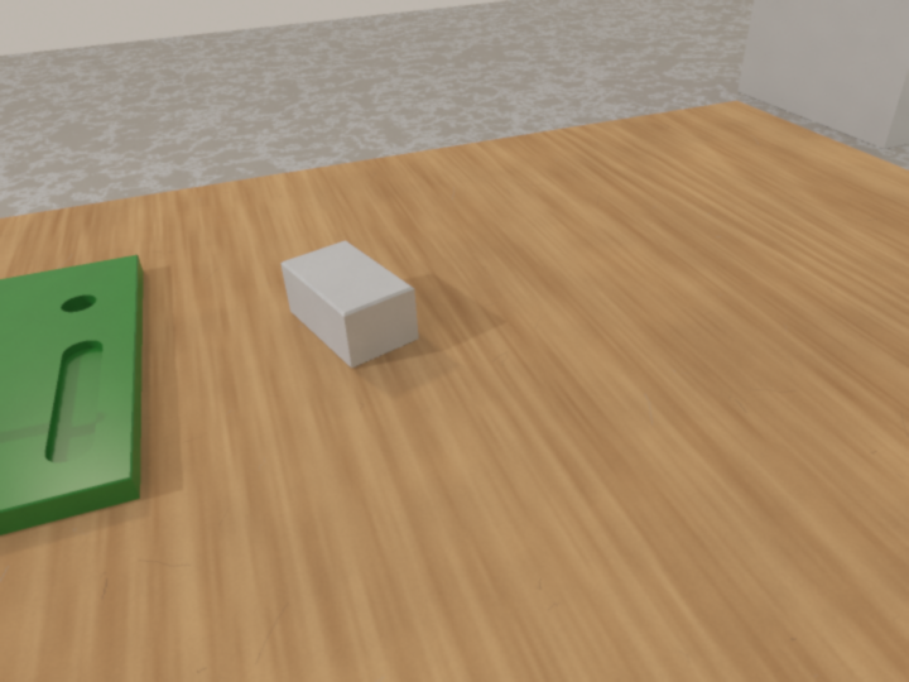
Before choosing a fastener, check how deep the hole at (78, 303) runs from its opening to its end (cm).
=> 0.5
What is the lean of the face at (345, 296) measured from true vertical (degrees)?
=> 90
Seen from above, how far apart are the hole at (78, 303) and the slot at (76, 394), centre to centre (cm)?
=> 6.0
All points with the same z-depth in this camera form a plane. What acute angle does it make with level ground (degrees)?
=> 56
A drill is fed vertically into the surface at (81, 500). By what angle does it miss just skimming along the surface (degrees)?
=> 0
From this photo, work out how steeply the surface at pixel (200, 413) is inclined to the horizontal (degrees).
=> 0
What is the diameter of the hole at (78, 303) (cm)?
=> 1.2
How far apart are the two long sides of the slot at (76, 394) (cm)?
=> 1.3
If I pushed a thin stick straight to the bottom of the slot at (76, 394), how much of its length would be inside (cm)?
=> 0.3
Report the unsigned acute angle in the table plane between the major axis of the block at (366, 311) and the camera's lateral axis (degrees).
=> 54
